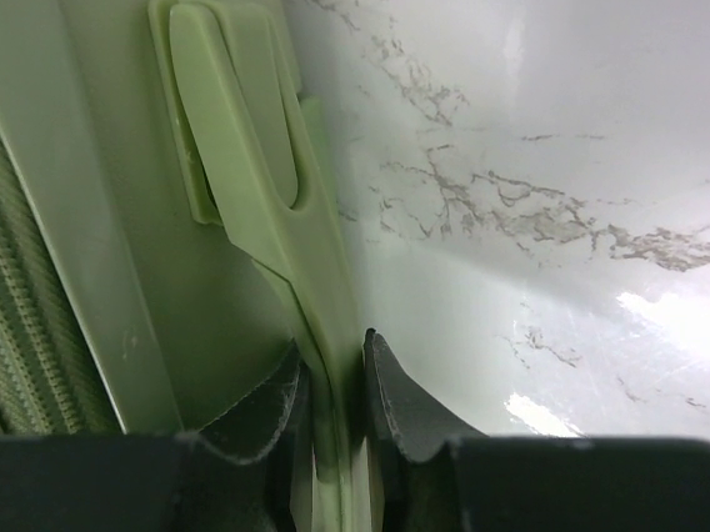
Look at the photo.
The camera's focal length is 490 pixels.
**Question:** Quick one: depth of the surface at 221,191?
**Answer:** 4.3 inches, roughly.

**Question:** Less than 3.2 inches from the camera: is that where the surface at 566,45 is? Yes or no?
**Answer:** No.

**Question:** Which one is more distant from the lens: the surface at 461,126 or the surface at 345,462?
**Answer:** The surface at 461,126 is the more distant one.

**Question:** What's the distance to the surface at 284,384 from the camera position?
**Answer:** Close to 4.0 inches.

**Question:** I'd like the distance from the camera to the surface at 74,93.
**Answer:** 3.4 inches or so.

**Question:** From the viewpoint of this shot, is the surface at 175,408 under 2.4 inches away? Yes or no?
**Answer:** No.

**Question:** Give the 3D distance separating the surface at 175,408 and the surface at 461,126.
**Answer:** Somewhere around 4.4 inches.

